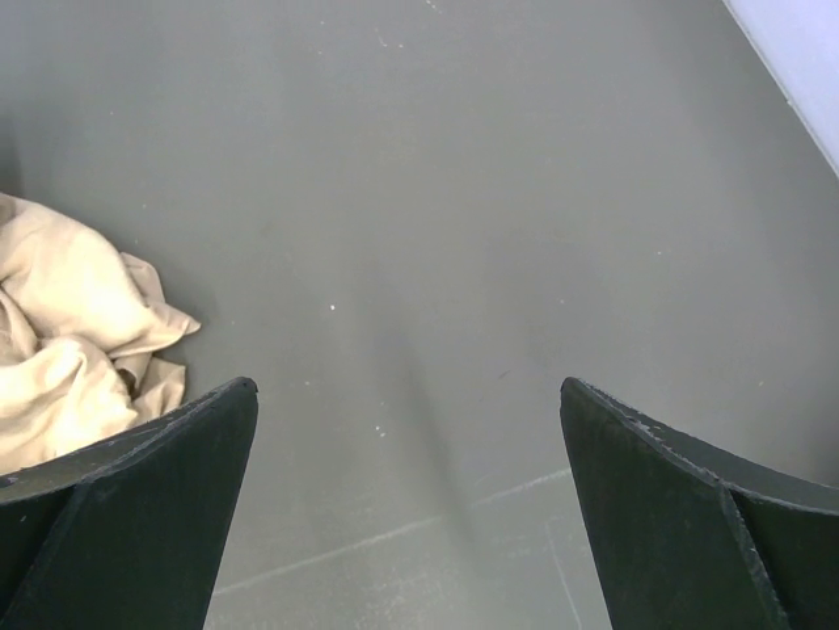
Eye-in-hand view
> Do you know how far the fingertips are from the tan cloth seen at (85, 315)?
26.8 centimeters
